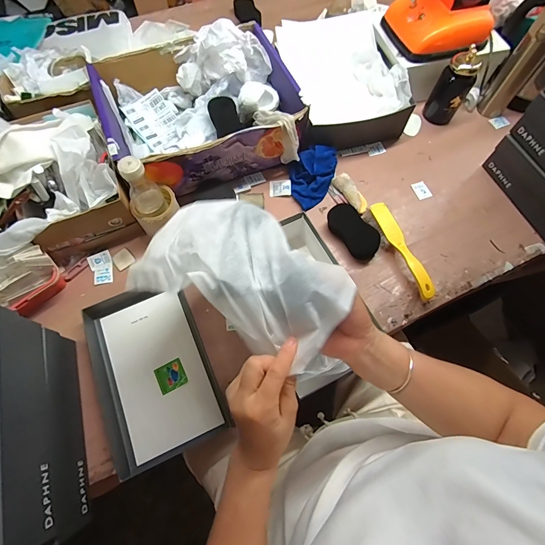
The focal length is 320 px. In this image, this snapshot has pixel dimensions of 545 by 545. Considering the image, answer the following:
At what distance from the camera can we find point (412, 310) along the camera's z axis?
0.624 metres

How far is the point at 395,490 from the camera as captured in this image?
277 mm

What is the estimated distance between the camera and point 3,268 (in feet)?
1.902

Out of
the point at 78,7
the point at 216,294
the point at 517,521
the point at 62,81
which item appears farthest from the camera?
the point at 78,7

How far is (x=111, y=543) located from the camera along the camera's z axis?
97.7 centimetres

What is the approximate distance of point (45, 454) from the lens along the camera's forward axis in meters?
0.429

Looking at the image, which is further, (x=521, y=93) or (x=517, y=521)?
(x=521, y=93)

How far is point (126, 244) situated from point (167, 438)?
1.297 feet

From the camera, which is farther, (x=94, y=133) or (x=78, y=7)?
(x=78, y=7)

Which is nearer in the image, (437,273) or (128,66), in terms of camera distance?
(437,273)

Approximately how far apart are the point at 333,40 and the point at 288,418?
2.935 feet

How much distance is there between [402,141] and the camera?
0.804 m

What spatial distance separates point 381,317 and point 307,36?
0.728 metres

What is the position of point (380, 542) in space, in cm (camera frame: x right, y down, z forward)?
(8.3, 20.8, 24.2)

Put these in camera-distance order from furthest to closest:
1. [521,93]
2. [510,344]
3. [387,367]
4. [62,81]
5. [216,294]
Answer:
[510,344] → [521,93] → [62,81] → [387,367] → [216,294]

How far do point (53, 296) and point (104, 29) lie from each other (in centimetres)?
78.7

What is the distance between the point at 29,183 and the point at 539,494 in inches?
29.65

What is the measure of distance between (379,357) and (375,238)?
0.353 metres

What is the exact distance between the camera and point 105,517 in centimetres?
99.0

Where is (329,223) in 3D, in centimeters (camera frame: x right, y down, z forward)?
(12.3, -10.7, 68.6)

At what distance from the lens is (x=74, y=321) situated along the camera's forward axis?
61.4 cm

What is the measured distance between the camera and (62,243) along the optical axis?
62.6cm

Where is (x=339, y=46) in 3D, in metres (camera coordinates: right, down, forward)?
(0.170, -0.572, 0.797)
